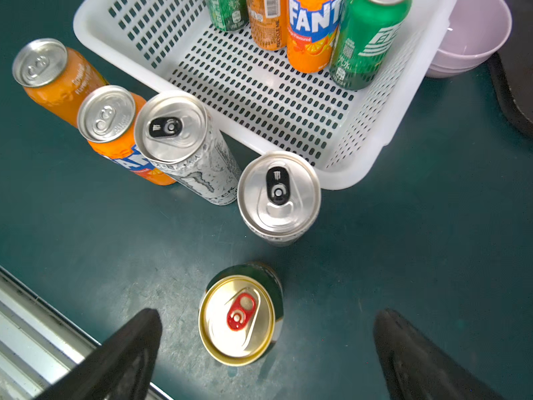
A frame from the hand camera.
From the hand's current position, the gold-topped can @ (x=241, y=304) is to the left.
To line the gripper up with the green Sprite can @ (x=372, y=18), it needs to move 11 cm to the right.
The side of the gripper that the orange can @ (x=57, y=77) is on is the left.
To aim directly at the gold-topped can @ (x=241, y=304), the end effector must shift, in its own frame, down.
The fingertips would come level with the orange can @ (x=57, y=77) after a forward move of 18 cm.
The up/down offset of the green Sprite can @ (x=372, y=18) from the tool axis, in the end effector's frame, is 14 cm up.
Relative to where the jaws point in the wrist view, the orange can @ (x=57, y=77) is 9 cm up.
